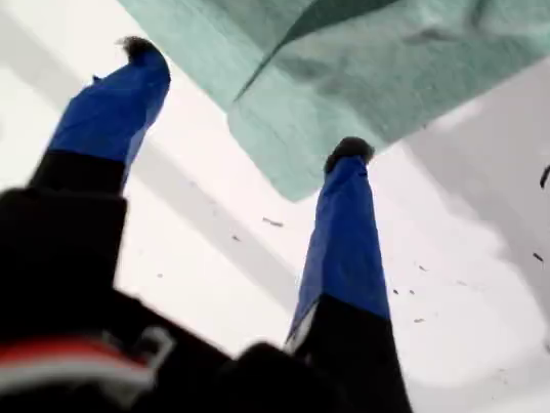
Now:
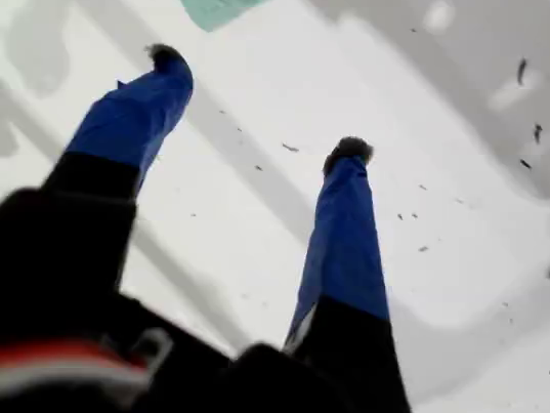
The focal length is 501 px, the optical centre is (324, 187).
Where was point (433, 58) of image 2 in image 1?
[446, 156]
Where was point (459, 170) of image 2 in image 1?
[465, 257]
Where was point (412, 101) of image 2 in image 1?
[418, 193]
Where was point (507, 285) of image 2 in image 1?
[505, 355]
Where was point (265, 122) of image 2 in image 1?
[246, 197]
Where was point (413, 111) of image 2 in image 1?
[418, 201]
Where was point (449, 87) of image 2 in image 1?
[461, 183]
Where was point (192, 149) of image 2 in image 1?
[157, 215]
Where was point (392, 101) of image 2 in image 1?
[396, 191]
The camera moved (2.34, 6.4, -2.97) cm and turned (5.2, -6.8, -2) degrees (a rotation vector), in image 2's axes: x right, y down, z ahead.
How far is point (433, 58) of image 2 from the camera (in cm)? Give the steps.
In image 1: (446, 156)
Lens distortion: small
With the camera's turn undone = (446, 156) rotated by (-5.2, 6.8, 2) degrees = (511, 207)
Disparity in y = 207 - 58 = 149 px
Pixels from centre = 207 - 187 = 20 px
Depth = (focal length · move down - pixels from centre · move ahead) / disparity = (501 · 6.4 - 20 · (-2.97)) / 149 = (3206.4 - (-59.4)) / 149 = 3265.8 / 149 = 21.9 cm
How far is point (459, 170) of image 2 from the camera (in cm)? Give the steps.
In image 1: (465, 257)
Lens distortion: small
With the camera's turn undone = (465, 257) rotated by (-5.2, 6.8, 2) degrees = (531, 314)
Disparity in y = 314 - 170 = 144 px
Pixels from centre = 314 - 187 = 127 px
Depth = (focal length · move down - pixels from centre · move ahead) / disparity = (501 · 6.4 - 127 · (-2.97)) / 144 = (3206.4 - (-377.19)) / 144 = 3583.59 / 144 = 24.9 cm
